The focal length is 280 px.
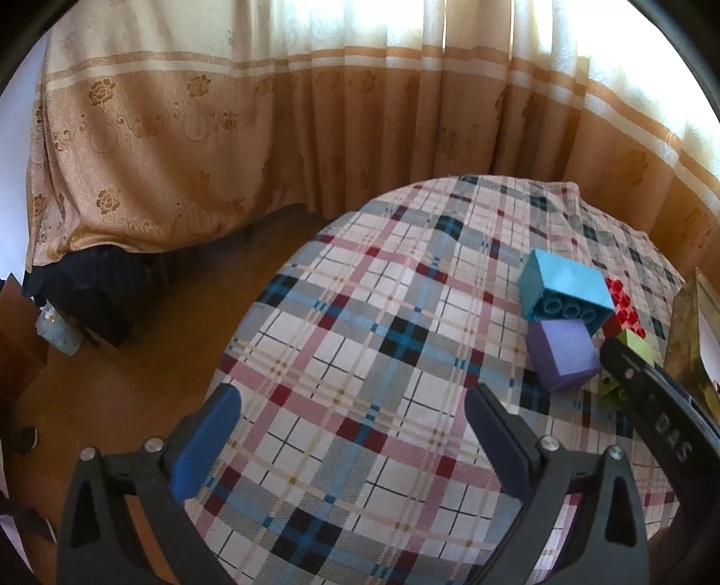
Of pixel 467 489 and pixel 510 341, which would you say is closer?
pixel 467 489

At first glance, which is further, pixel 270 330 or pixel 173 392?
pixel 173 392

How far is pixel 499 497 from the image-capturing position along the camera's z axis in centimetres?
9.0

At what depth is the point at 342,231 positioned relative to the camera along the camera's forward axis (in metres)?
0.195

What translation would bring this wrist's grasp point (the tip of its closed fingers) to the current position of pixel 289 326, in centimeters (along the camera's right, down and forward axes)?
(-3.3, -2.5, 1.4)

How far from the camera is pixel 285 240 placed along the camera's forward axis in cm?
116.5

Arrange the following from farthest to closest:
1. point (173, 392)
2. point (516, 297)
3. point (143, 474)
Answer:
point (173, 392)
point (516, 297)
point (143, 474)

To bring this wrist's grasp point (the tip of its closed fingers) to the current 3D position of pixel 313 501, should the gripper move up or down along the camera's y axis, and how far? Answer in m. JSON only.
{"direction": "down", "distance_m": 0.044}

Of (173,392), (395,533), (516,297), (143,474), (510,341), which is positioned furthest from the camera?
(173,392)

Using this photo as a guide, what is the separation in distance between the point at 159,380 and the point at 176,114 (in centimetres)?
88.8

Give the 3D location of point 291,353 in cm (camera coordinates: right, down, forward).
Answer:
(-3.0, 2.3, 13.5)

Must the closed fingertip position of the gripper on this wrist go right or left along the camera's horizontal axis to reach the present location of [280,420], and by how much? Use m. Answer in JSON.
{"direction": "left", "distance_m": 0.032}

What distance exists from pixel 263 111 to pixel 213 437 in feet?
3.584

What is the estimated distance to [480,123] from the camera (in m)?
0.428

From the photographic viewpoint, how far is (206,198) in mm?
806

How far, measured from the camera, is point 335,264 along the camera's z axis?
0.568 ft

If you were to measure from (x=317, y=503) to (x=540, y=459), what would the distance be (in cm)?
8.4

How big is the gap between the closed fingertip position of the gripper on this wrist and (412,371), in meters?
0.030

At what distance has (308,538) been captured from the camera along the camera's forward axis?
0.262 feet

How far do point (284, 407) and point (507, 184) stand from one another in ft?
1.012

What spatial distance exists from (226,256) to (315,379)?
3.872ft

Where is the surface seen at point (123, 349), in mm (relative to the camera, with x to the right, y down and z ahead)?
(-962, 174, 856)

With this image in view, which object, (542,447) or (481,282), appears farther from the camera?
(481,282)

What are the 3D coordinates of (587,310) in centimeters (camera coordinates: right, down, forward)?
(15.1, 0.2, 12.9)

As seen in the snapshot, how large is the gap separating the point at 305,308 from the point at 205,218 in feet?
2.973

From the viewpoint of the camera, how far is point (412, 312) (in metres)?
0.153

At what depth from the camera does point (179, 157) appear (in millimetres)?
634
